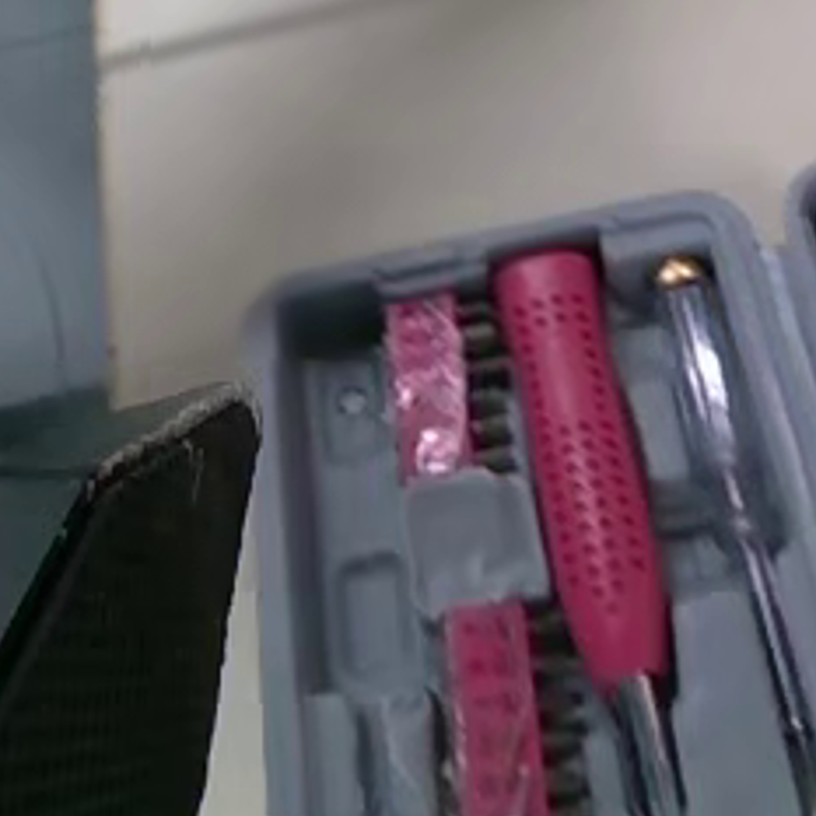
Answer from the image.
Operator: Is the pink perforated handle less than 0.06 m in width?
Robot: yes
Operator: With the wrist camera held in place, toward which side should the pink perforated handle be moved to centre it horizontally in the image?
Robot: left
